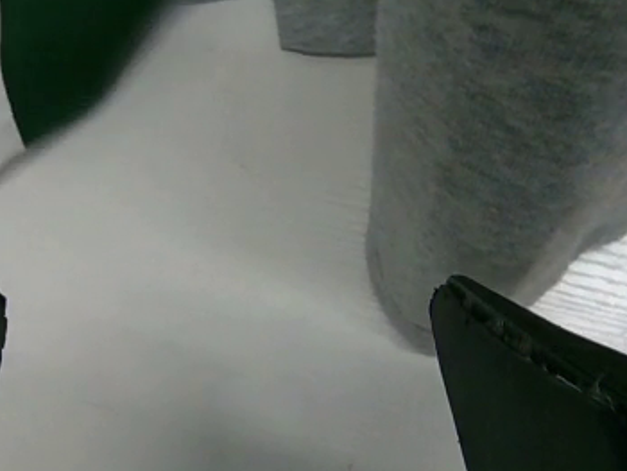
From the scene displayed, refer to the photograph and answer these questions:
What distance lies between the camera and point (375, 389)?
279 mm

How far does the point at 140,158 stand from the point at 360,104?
3.90 inches

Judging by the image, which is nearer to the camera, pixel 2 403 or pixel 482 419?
pixel 482 419

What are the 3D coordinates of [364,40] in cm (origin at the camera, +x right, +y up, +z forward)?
(2.1, 8.0, 28.9)

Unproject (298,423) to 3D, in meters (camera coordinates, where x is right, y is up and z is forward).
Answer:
(-0.007, -0.073, 0.282)

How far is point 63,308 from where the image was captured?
0.999ft

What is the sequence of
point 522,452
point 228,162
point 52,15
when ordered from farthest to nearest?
point 228,162 > point 52,15 > point 522,452

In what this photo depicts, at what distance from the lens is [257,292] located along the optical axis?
29.0cm

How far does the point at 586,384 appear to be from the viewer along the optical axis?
0.09 metres

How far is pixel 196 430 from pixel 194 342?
1.38 inches

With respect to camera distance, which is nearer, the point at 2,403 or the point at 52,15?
the point at 52,15

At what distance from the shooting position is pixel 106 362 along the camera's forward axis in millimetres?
298

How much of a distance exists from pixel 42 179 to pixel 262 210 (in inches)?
4.21

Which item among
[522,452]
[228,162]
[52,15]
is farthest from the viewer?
[228,162]

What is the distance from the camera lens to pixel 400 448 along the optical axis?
0.903 feet

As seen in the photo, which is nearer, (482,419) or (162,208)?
(482,419)

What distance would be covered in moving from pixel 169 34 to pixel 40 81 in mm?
63

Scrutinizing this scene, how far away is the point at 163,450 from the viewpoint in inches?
11.42

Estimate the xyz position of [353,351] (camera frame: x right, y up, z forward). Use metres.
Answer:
(0.015, -0.045, 0.281)

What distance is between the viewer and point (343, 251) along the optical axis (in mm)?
286

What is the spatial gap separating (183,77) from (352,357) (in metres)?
0.14

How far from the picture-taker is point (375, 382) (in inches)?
10.98

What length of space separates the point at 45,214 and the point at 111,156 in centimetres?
4.1
